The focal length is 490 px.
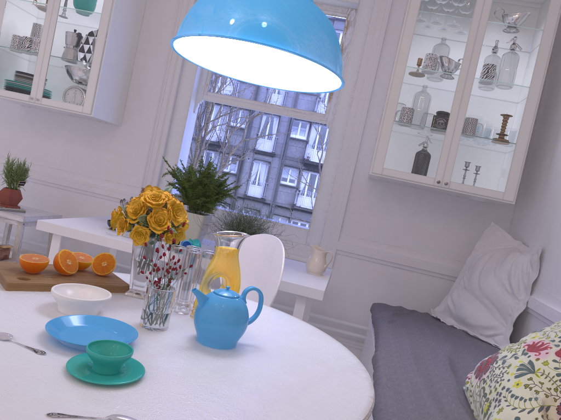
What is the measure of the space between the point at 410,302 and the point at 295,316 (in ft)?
3.85

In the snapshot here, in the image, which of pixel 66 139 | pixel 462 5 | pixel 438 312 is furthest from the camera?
pixel 66 139

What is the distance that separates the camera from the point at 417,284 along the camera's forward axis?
3.20 meters

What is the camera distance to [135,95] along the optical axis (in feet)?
11.4

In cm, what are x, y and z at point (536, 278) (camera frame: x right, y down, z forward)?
(132, 35, 251)

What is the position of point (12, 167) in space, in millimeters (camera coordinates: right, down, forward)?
(-1699, -273, 3079)

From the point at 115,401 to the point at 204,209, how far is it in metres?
2.05

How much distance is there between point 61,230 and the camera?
2483 millimetres

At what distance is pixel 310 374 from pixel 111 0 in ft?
9.27

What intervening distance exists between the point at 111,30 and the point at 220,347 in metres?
2.61

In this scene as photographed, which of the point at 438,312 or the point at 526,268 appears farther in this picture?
the point at 438,312

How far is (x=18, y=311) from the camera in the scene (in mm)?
1154

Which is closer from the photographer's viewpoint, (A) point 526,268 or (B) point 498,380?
(B) point 498,380

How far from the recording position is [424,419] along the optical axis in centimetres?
141

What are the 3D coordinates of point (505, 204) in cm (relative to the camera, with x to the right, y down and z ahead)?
(144, -3, 310)

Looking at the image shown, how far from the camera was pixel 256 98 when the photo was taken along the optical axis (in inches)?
138

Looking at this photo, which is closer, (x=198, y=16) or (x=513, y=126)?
(x=198, y=16)

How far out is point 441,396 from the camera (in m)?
1.61

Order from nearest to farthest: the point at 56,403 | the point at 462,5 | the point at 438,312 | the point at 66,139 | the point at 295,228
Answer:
the point at 56,403, the point at 462,5, the point at 438,312, the point at 295,228, the point at 66,139

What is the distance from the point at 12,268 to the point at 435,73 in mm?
2358

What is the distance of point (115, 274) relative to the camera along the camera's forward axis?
1.60 meters

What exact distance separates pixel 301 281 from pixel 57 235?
129 centimetres

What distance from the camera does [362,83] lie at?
10.6 feet
